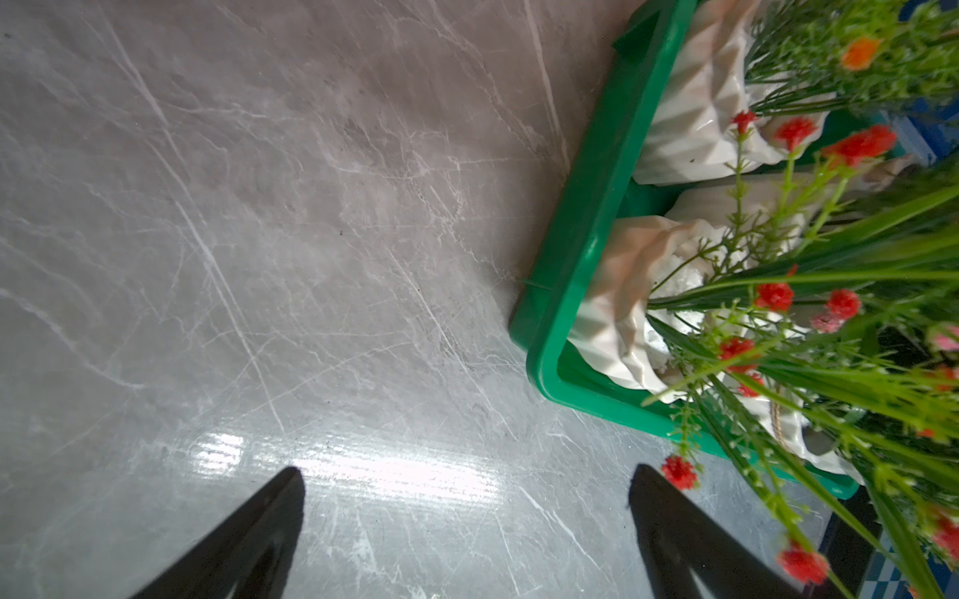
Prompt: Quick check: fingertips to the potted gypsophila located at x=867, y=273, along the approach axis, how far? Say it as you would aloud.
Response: Three centimetres

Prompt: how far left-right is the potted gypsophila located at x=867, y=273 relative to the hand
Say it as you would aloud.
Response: Right by twelve centimetres

